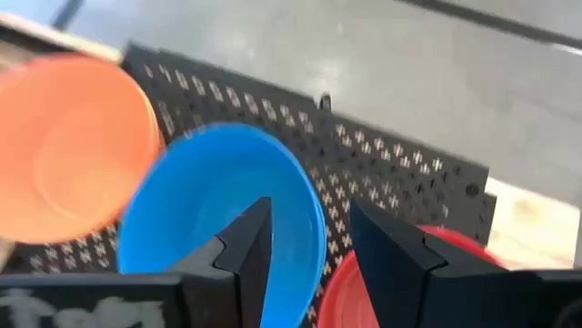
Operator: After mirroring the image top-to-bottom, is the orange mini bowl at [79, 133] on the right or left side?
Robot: Left
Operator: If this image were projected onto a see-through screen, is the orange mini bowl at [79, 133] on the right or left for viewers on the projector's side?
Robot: Left
